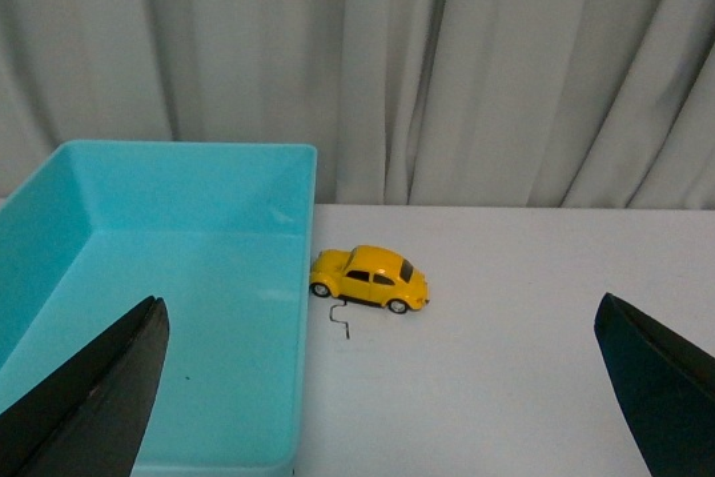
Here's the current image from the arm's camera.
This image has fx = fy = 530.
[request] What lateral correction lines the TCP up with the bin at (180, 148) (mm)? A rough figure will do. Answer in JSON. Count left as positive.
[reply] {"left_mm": 147}
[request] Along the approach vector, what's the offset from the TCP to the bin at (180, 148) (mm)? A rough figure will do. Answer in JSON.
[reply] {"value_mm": 381}
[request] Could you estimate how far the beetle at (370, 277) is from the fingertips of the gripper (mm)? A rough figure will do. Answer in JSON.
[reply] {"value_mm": 362}
